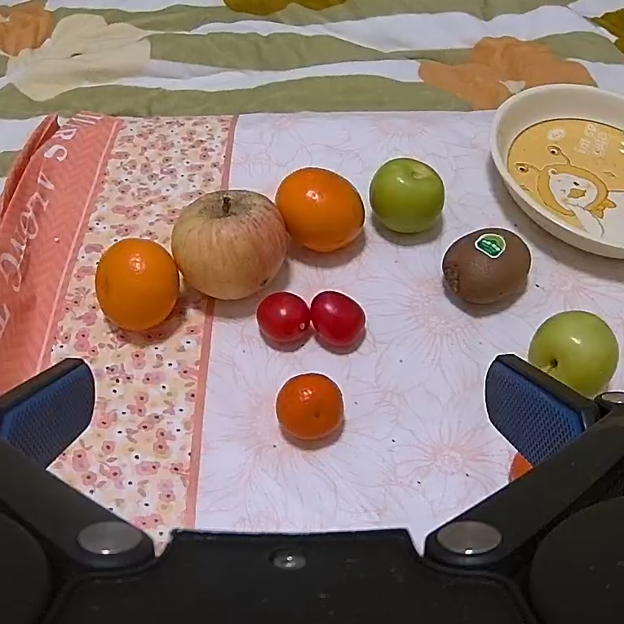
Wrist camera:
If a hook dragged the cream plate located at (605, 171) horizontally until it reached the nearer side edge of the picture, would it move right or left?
right
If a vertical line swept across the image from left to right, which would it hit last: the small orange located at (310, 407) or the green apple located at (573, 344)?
the green apple
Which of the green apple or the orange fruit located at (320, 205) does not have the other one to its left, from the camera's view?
the orange fruit
